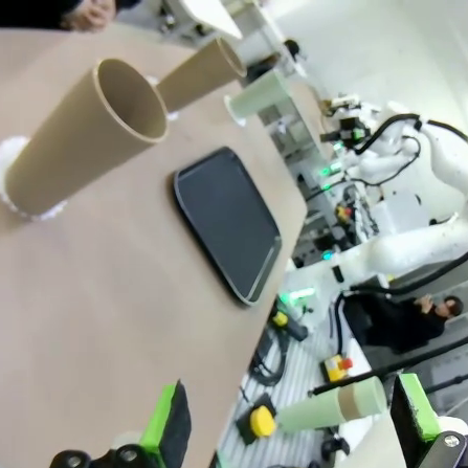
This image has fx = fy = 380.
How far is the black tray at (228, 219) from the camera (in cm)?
72.1
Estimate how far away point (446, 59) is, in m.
3.911
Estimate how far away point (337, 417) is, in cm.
80.5
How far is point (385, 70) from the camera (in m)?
4.411
